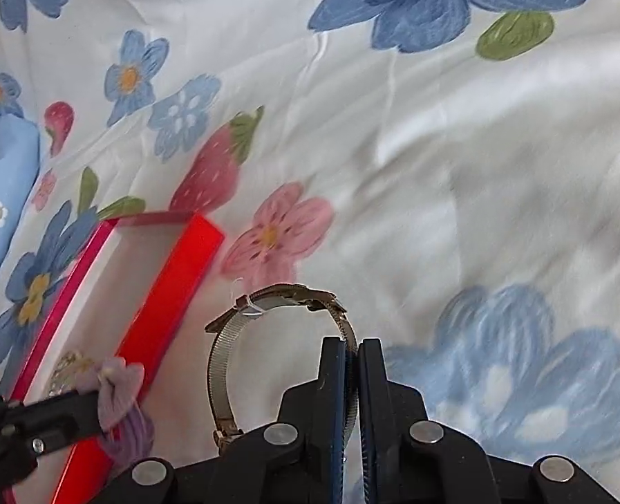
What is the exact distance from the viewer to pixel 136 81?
507 mm

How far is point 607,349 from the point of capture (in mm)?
114

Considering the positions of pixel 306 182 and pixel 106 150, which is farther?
pixel 106 150

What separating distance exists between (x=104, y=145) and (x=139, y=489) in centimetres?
56.2

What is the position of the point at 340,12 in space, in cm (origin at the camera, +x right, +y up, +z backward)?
(2.5, 22.1, -34.9)

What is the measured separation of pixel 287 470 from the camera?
0.072 metres

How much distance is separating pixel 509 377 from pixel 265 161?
219mm

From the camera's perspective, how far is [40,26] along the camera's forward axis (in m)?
0.497

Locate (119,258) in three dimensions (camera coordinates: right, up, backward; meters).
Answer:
(-0.183, -0.008, -0.380)

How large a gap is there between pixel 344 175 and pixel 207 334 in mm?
121

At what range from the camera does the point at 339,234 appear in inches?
8.54

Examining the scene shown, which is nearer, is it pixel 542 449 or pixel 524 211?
pixel 542 449

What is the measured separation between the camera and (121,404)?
0.161 meters

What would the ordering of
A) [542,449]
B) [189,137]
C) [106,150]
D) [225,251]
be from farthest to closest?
[106,150] > [189,137] > [225,251] > [542,449]

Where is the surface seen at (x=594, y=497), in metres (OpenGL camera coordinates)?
(0.046, -0.042, -0.050)

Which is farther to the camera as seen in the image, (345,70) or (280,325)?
(345,70)

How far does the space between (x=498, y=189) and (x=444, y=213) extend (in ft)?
0.087

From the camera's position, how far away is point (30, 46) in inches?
21.00

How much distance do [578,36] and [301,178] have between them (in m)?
0.192

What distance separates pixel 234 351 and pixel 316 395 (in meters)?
0.132

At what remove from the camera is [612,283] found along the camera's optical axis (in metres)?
0.123

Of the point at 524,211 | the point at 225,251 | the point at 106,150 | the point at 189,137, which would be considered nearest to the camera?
the point at 524,211

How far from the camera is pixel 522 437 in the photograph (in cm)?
11.9
